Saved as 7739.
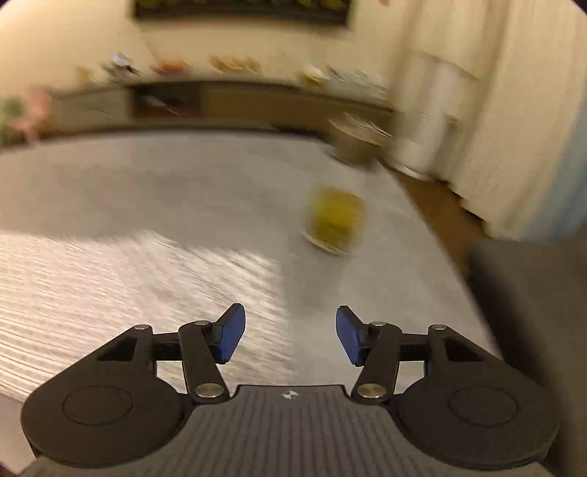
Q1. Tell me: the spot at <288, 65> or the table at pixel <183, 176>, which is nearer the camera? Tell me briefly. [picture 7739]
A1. The table at pixel <183, 176>, by the look of it.

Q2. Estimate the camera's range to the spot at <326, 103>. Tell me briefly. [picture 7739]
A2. 138.5 centimeters, roughly.

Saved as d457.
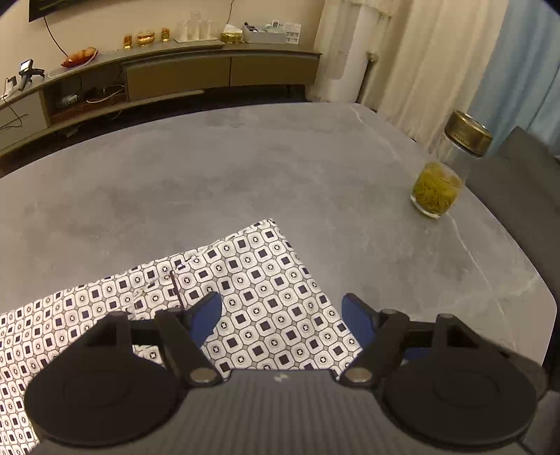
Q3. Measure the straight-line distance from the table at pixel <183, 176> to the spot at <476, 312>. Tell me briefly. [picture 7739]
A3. About 56.9 centimeters apart.

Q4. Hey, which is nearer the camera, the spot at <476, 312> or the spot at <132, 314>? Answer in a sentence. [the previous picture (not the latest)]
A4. The spot at <132, 314> is the nearer one.

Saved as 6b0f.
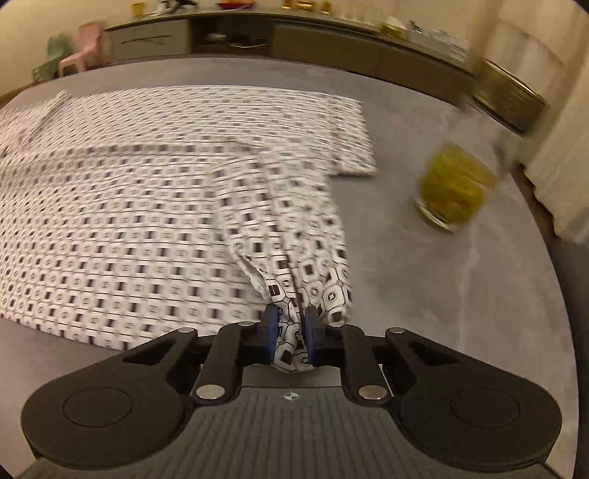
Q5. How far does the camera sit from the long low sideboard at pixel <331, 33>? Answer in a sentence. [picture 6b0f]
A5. The depth is 107.0 centimeters.

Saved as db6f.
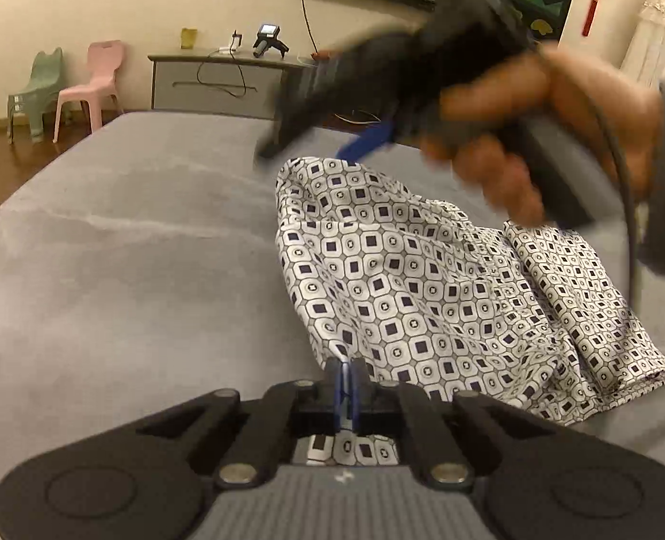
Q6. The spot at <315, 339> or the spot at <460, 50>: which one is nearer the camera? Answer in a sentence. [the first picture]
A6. I'd say the spot at <315, 339>.

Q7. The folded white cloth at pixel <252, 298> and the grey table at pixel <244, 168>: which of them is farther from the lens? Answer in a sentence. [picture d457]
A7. The grey table is further away.

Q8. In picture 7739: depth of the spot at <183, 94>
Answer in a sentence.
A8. I'd estimate 145.7 centimeters.

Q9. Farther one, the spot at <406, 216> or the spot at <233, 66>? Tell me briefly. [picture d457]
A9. Looks like the spot at <233, 66>.

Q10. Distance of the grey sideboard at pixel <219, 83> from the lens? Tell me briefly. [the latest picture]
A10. Somewhere near 132.9 centimeters.

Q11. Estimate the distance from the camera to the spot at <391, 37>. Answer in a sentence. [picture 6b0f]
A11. It's about 115.5 centimeters away.

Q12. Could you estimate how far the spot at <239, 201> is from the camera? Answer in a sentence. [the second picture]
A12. That's 29.1 centimeters.

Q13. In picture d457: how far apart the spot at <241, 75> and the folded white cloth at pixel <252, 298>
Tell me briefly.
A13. About 142.0 centimeters apart.

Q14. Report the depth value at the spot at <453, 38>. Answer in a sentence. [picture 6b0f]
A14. Its depth is about 109.8 centimeters.

